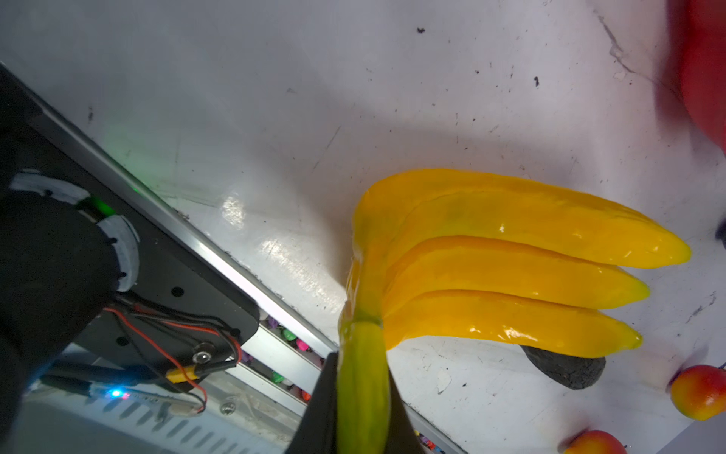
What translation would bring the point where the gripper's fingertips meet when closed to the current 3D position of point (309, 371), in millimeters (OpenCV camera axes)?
(-35, 54, 100)

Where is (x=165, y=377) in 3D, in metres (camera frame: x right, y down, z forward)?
(-0.107, 0.080, 0.143)

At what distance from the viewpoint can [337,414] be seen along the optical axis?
0.066m

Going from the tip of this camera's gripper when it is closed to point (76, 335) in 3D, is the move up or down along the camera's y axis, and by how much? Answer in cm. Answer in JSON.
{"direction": "up", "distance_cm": 2.8}

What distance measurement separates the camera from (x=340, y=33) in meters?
0.125

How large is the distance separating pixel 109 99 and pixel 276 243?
0.095 metres

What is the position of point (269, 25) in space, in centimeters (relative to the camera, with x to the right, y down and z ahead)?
(-4.0, -8.5, 11.7)

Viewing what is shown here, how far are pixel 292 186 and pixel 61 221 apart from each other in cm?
8.7

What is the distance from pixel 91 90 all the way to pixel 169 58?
3.5cm

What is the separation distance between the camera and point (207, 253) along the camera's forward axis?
14.4cm

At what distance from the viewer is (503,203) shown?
135mm

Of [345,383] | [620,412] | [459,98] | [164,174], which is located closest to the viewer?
[345,383]

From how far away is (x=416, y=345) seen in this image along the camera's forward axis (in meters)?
0.211

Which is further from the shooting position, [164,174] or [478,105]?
[478,105]

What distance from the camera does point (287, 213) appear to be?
0.483ft

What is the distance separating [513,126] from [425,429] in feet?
0.885

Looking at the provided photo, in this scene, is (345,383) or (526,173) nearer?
(345,383)

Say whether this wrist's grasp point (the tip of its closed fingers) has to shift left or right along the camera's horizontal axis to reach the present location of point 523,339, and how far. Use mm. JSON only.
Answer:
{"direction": "right", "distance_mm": 104}

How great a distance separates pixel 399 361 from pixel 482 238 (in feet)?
0.411

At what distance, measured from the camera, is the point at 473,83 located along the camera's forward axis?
0.492 feet

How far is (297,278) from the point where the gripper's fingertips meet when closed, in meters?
0.081

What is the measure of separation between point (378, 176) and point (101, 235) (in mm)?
125

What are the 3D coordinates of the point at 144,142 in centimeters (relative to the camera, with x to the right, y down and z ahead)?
(-10.0, -3.6, 11.9)

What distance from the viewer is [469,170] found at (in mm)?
168

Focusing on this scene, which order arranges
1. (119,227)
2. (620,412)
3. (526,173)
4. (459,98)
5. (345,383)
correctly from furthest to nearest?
(620,412)
(526,173)
(459,98)
(119,227)
(345,383)

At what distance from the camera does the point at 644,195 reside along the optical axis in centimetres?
22.3

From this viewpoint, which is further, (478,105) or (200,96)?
(478,105)
